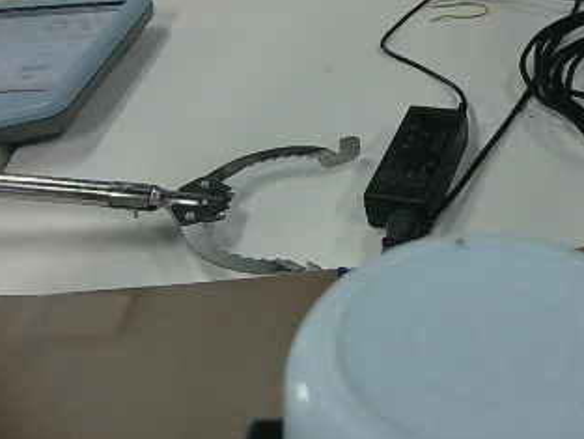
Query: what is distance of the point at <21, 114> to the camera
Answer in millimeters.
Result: 728
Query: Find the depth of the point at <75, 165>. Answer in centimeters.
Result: 72.0
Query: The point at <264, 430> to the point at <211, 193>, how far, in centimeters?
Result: 47.6
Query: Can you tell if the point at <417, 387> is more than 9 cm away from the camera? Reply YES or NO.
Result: YES
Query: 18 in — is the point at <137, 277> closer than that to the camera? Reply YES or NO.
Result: NO
